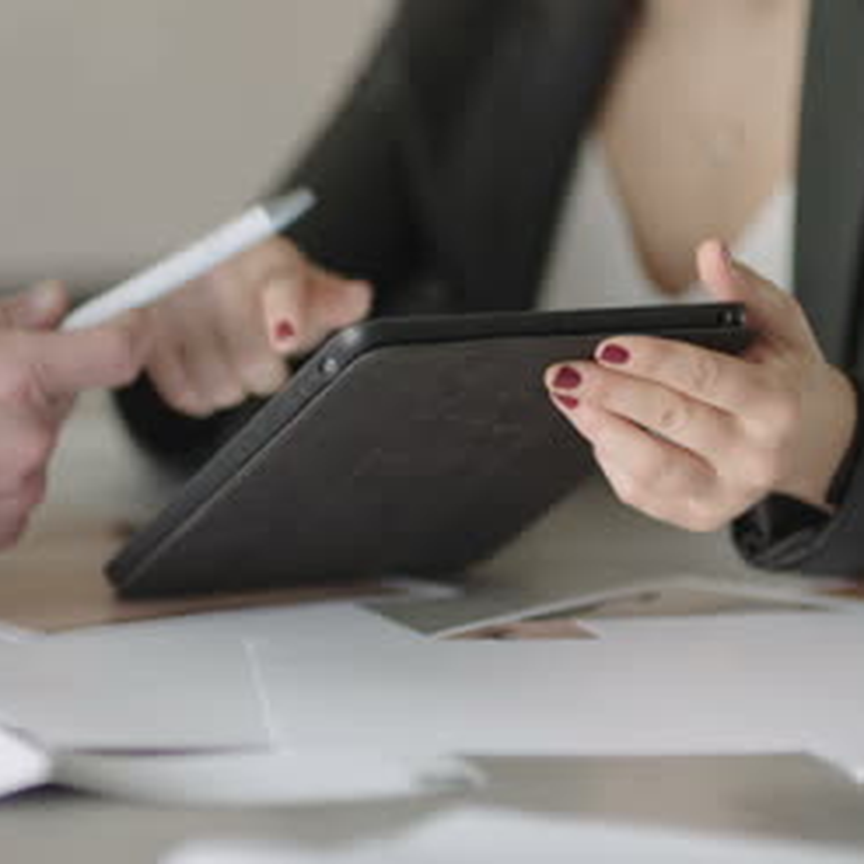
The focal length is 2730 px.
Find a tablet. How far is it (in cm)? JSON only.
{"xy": [393, 452], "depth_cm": 102.3}
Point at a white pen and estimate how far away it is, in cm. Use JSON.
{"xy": [194, 260], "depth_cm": 107.8}
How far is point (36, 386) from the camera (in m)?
1.117
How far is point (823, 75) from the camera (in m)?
1.442
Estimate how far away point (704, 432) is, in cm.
100.2
